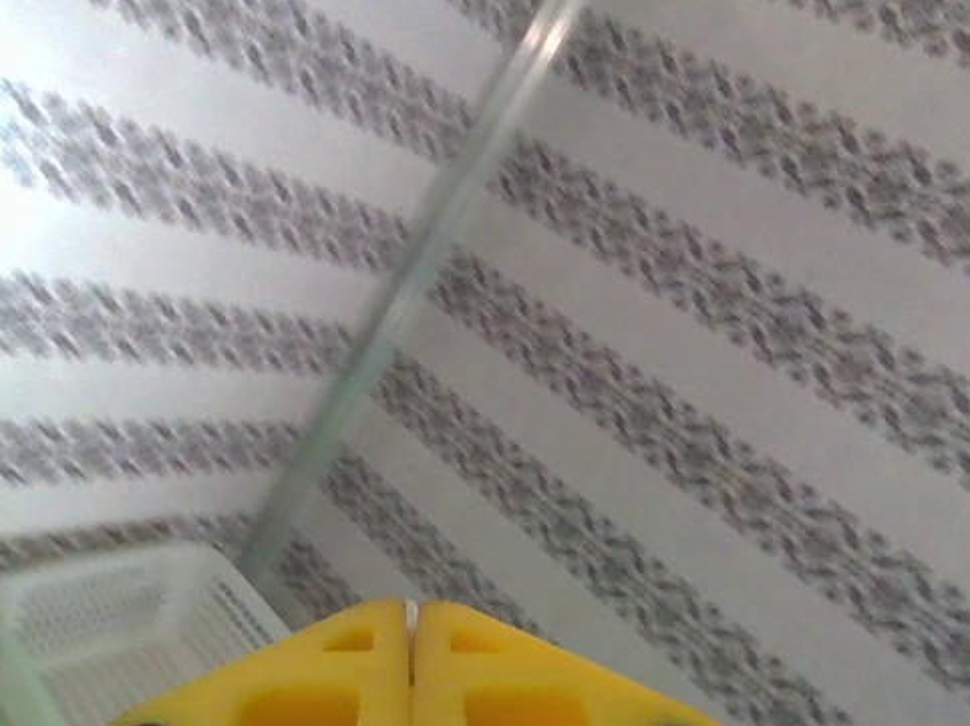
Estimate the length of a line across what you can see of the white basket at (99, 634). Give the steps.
Actual span ~ 24.8 cm
Opposite edges: (1, 699), (220, 557)
Span in pixels = sqrt((220 - 1)**2 + (699 - 557)**2) = 261 px
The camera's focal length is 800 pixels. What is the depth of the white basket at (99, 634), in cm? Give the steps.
Depth = focal length * actual span / span in pixels = 800 * 24.8 / 261 = 76.0 cm
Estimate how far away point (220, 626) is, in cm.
82.3
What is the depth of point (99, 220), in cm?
60.2
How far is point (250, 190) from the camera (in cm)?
68.4
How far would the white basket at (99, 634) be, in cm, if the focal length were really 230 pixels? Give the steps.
Depth = focal length * actual span / span in pixels = 230 * 24.8 / 261 = 21.9 cm
